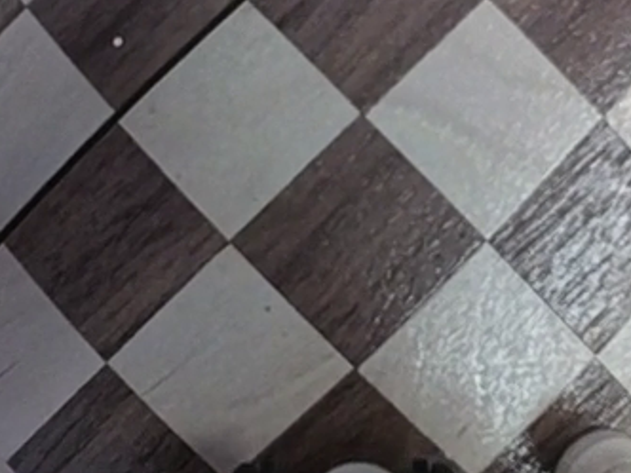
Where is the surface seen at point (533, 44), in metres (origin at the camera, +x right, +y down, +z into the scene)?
(0.038, -0.033, 0.105)

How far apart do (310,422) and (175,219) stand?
4.1 cm

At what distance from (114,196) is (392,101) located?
0.163 feet

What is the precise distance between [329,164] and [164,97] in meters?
0.030

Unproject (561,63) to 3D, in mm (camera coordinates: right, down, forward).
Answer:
(43, -30, 105)

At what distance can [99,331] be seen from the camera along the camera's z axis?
0.354 feet

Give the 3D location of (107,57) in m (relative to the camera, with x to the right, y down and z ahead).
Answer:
(-0.037, -0.031, 0.106)

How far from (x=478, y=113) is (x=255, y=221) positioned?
0.041 metres

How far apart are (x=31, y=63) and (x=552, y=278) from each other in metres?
0.100

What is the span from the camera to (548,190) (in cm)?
10.6

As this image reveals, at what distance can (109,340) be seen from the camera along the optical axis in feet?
0.354

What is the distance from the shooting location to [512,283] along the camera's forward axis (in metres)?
0.106

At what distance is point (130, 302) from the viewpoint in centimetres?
10.8

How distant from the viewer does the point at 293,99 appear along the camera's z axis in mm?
106

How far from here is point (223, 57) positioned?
0.347 feet

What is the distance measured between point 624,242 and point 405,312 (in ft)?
0.134

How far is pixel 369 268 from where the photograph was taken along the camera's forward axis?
0.107 m

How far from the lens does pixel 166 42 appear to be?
106 millimetres
